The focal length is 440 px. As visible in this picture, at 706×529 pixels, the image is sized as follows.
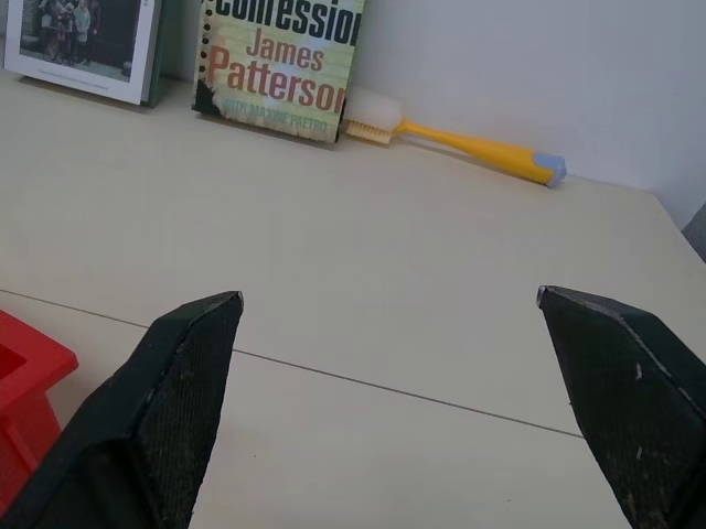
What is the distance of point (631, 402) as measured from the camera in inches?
2.74

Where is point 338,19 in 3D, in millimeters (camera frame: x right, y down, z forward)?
(-12, -261, 460)

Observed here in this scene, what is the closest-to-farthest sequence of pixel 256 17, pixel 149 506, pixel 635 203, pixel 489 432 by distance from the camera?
pixel 149 506
pixel 489 432
pixel 256 17
pixel 635 203

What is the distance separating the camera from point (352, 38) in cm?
46.5

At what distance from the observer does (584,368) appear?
8.3 centimetres

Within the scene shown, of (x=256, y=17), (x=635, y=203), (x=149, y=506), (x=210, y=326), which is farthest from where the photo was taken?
(x=635, y=203)

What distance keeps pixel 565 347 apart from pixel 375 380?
0.179 meters

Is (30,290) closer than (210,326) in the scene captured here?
No

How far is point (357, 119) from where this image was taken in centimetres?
53.1

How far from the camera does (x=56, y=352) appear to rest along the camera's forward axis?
0.506ft

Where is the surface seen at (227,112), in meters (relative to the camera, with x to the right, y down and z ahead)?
(-0.139, -0.173, 0.494)

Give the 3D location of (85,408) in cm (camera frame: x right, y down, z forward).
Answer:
(-3.7, 2.0, 6.0)

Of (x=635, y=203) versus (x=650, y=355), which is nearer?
(x=650, y=355)

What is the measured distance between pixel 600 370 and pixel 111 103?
0.571 meters

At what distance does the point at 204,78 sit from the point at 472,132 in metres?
0.341

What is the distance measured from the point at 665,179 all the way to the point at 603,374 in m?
0.644

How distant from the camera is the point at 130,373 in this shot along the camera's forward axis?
0.213 feet

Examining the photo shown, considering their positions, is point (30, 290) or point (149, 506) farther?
point (30, 290)

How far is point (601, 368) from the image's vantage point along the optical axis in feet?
0.253

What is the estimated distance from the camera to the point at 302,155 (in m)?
0.480

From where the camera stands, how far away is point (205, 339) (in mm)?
80

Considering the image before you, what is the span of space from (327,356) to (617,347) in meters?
0.208

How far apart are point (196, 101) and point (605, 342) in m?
0.515
